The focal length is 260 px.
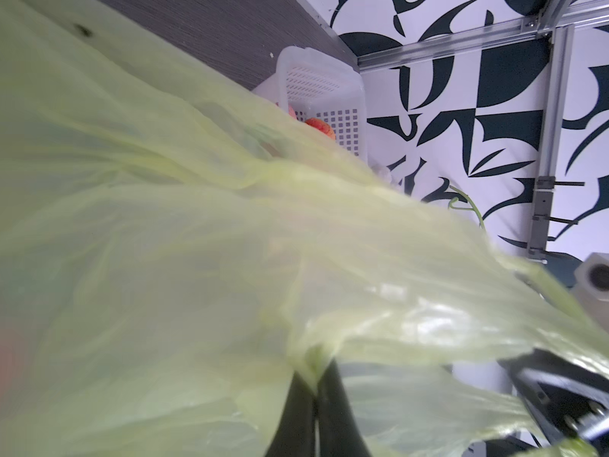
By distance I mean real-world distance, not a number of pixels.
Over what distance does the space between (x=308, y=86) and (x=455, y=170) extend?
52.1 cm

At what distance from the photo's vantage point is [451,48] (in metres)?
0.636

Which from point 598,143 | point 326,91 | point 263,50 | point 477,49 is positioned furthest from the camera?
point 477,49

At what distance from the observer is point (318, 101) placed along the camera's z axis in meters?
0.462

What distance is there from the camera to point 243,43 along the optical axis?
0.335 meters

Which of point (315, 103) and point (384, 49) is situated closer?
point (315, 103)

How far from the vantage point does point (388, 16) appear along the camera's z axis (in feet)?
1.759

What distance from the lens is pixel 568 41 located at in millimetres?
519

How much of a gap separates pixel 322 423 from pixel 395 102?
0.827 metres

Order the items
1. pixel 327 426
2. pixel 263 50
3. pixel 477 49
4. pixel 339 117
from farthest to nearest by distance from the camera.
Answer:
pixel 477 49, pixel 339 117, pixel 263 50, pixel 327 426

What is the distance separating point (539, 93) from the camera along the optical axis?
0.574 m

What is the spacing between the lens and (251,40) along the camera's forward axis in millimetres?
346

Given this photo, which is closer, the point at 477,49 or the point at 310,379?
the point at 310,379

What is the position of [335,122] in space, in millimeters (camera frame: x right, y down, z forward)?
(61, -189, 476)

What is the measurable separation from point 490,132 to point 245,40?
630mm

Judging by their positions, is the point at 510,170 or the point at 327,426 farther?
the point at 510,170

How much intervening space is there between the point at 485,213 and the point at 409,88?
387mm

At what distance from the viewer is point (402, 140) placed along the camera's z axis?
2.440 ft

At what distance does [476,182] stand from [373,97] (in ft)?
1.223

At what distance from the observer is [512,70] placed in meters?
0.594

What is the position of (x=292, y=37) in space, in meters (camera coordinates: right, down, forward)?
(-0.020, -0.306, 0.426)

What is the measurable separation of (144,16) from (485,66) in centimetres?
74.8

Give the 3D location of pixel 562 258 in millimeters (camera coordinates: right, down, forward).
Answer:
(611, 65, 588)
